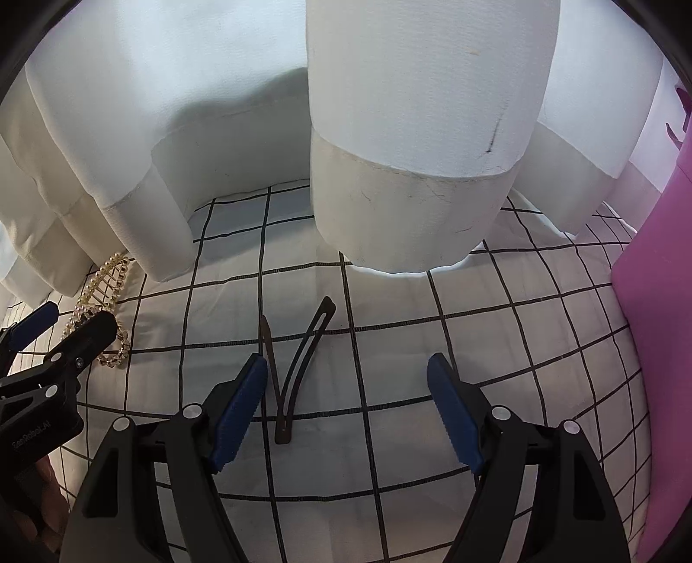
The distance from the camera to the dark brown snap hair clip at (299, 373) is 12cm.
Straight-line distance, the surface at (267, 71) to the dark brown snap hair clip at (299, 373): 17cm.
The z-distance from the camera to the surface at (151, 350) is 12cm.
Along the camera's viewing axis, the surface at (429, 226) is 11cm out.
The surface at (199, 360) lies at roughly 12cm from the camera.
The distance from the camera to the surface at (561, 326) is 13cm.
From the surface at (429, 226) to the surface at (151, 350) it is 16cm.
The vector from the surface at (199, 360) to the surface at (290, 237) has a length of 9cm.
